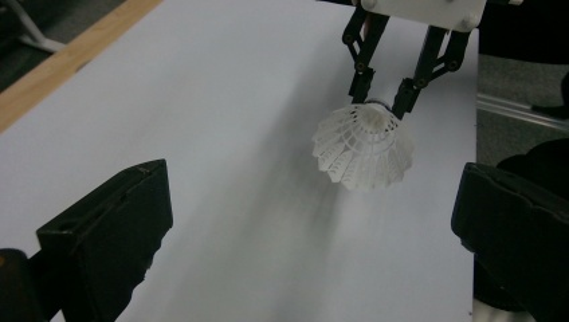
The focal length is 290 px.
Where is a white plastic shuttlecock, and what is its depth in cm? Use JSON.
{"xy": [350, 130], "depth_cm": 22.8}
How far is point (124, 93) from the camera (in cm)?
36.5
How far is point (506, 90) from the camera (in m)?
1.190
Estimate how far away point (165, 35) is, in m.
0.432
